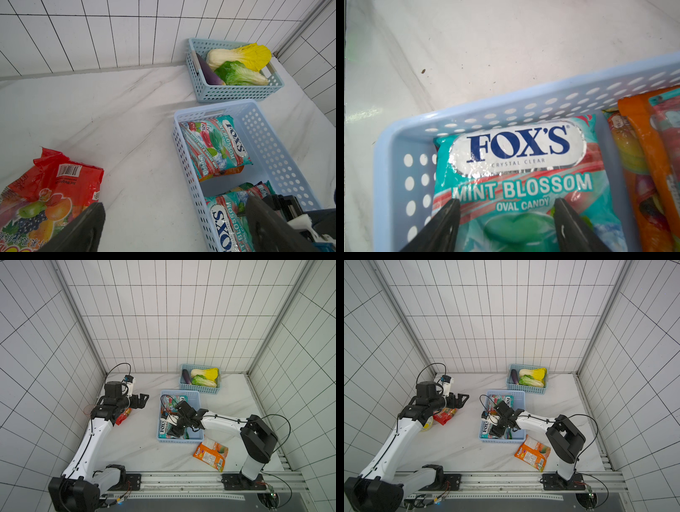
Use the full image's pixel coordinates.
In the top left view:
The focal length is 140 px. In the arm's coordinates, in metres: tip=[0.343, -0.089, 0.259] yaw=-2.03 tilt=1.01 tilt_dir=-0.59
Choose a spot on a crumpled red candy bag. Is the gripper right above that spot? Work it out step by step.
Crumpled red candy bag: pixel (45, 191)
Spot straight below the gripper: (144, 212)
Gap right in the picture ≈ -0.178 m
Gap up in the picture ≈ 0.029 m
Picture right, in the arm's axes = (cos(yaw), sin(yaw)) = (cos(-2.03), sin(-2.03)) = (-0.443, -0.896)
Picture up, in the arm's axes = (-sin(yaw), cos(yaw)) = (0.896, -0.443)
Move = gap right × picture right + gap up × picture up = -0.178 × (-0.443, -0.896) + 0.029 × (0.896, -0.443) = (0.105, 0.147) m
Target = tip + move = (0.343, -0.089) + (0.105, 0.147) = (0.448, 0.058) m
Length of the move = √(0.105² + 0.147²) = 0.181 m
Lined up (within 0.02 m)? 0.181 ≥ 0.02, so no
